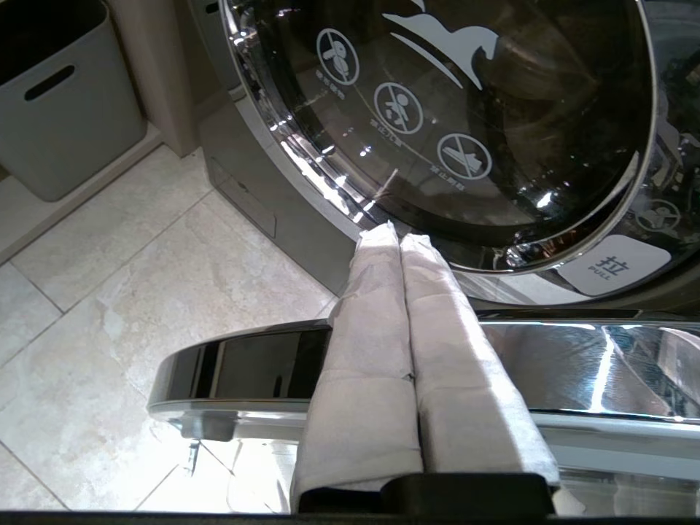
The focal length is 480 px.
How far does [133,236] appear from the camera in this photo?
3.059 ft

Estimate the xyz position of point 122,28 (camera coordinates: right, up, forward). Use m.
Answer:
(-0.338, 0.349, 0.704)

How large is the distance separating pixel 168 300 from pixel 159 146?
1.114 ft

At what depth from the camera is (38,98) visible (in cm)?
66.6

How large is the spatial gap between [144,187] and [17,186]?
0.217m

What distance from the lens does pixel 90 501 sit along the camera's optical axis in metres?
0.773

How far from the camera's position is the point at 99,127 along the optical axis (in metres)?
0.813

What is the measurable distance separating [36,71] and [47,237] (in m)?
0.377

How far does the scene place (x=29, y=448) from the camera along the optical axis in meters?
0.781

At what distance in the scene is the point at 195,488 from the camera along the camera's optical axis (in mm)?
803

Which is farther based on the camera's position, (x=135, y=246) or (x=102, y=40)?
(x=135, y=246)

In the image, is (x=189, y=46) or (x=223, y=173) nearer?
(x=189, y=46)

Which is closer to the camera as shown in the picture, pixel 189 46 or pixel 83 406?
pixel 189 46

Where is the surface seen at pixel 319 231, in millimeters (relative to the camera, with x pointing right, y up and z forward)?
(-52, 52, 798)

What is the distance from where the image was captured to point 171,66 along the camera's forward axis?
744 millimetres

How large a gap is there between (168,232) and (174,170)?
140 mm

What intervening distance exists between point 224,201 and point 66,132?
1.028 feet

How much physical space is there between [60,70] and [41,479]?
0.643m

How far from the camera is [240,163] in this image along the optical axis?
32.05 inches

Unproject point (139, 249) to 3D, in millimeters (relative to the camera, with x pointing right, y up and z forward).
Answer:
(-413, 27, 927)

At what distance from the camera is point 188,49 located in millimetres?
711
